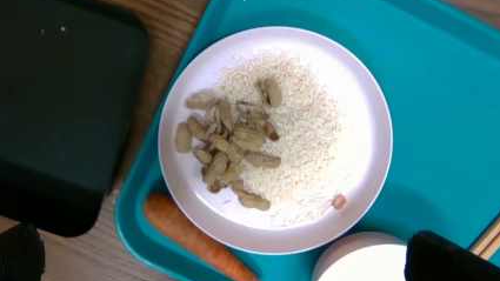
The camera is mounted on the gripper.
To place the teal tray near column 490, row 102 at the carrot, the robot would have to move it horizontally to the left in the image.
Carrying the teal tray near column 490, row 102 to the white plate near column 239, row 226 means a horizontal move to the left in the frame.
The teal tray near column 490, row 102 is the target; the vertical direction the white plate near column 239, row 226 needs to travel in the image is up.
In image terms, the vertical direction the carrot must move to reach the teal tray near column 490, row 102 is up.
